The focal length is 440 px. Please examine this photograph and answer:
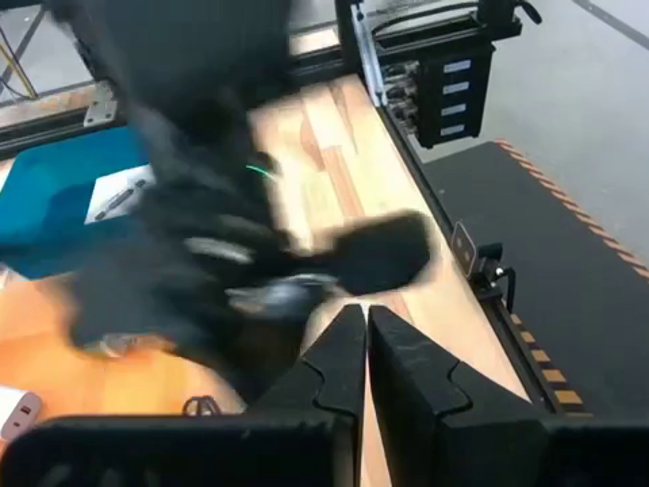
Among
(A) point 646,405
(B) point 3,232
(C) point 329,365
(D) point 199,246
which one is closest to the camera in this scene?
(C) point 329,365

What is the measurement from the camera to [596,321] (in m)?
1.261

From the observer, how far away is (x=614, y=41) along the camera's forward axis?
223.2 cm

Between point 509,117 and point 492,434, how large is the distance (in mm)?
2139

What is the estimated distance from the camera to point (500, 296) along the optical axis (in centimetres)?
40.9

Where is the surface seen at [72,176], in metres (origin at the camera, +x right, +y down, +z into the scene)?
(-0.356, -0.094, 0.615)

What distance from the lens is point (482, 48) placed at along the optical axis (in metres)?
0.722

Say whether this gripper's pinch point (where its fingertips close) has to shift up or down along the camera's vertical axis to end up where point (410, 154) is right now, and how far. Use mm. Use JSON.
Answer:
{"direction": "up", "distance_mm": 135}

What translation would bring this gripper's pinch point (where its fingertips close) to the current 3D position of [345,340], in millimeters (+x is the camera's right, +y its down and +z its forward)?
(-6, -2, -26)

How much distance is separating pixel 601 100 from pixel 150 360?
2191 millimetres

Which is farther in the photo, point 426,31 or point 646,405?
point 646,405

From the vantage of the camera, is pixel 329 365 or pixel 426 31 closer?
pixel 329 365

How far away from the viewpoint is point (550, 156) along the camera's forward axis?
1.748m

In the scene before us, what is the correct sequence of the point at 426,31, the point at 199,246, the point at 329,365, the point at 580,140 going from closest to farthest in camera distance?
1. the point at 329,365
2. the point at 199,246
3. the point at 426,31
4. the point at 580,140

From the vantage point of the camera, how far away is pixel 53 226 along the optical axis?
1.867 feet

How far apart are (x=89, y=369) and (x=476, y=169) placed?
1.618 m

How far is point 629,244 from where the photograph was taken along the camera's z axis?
143.6 cm

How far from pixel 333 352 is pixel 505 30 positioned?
0.789m

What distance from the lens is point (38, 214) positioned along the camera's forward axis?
577 millimetres

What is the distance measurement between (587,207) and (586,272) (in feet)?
1.009

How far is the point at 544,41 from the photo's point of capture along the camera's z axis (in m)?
2.311

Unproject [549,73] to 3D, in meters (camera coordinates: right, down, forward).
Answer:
(1.091, -0.822, 2.113)

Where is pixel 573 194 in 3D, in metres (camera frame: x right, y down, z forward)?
(0.921, -0.182, 1.607)

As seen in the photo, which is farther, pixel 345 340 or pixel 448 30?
pixel 448 30

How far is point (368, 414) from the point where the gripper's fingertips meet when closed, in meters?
0.274

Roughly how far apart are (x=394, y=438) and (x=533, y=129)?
206.6 cm

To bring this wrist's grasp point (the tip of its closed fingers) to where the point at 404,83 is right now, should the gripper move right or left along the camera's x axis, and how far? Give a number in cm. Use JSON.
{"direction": "right", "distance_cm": 12.9}
